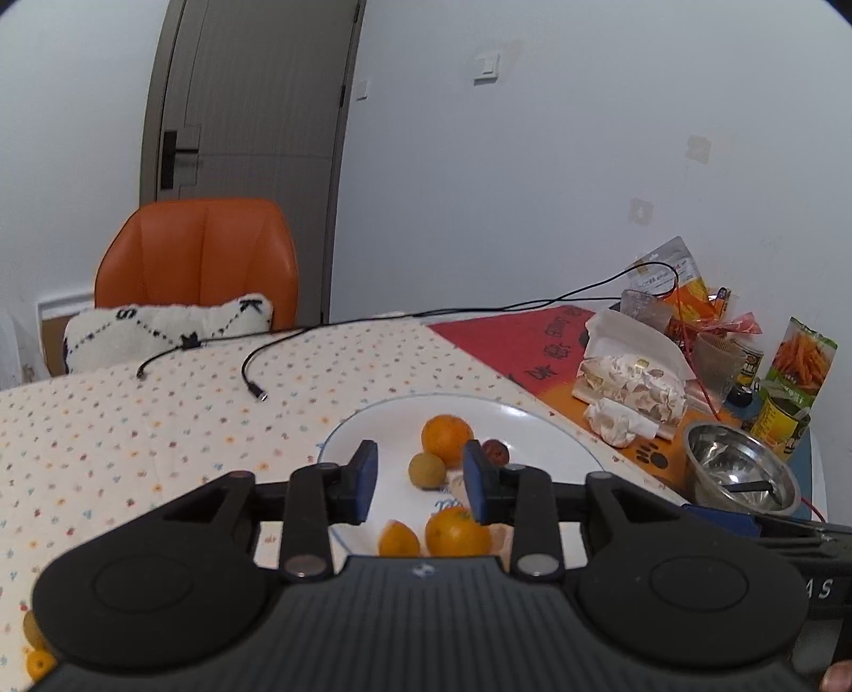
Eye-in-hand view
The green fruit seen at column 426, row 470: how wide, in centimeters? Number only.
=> 2.8
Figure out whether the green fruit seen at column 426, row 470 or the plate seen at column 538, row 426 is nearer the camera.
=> green fruit
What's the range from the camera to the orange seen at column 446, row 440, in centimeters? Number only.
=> 29.2
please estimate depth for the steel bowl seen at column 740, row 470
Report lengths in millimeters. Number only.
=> 303
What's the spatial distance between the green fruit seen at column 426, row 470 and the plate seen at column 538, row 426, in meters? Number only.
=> 0.110
